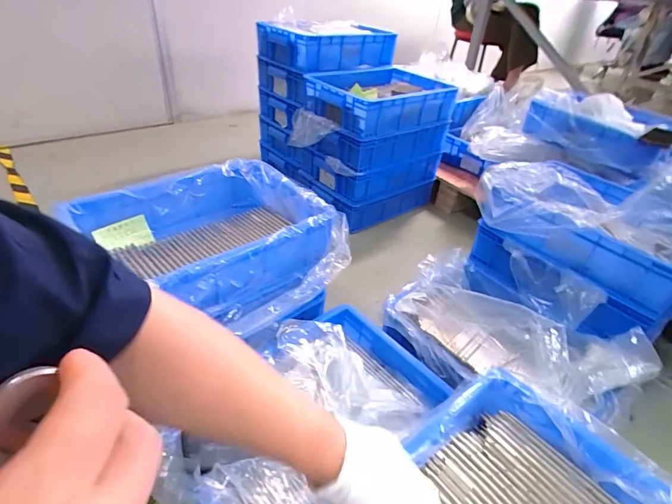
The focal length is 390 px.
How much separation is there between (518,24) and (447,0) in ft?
1.384

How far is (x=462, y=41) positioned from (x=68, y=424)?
2.691m

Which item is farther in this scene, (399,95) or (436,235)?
(436,235)

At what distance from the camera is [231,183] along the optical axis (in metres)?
0.888

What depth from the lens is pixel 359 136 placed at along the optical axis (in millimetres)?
1108

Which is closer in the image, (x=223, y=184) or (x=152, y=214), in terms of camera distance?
(x=152, y=214)

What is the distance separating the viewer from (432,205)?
1.434 m

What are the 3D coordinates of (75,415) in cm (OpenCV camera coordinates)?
(-7.8, 4.9, 11.7)

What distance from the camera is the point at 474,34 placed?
1.945 metres

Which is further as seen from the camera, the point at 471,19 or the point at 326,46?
the point at 471,19

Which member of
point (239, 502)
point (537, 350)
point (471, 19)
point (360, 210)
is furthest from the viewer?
point (471, 19)

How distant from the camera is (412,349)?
770 mm

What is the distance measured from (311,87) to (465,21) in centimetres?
133.5

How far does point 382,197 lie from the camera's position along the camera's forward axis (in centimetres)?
129.1

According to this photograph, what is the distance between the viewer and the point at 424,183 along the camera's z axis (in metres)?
1.372

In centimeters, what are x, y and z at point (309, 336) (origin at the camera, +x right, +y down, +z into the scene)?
(-5.3, 16.8, 78.4)

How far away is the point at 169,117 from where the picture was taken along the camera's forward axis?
196.9cm

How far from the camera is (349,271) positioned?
3.789 feet

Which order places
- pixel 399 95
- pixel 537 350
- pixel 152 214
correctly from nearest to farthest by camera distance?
pixel 537 350, pixel 152 214, pixel 399 95

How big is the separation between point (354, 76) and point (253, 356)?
47.35 inches

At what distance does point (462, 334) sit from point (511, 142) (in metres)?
0.790

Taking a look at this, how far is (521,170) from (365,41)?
0.792m

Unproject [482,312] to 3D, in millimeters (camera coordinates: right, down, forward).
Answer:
(271, 113, 724)
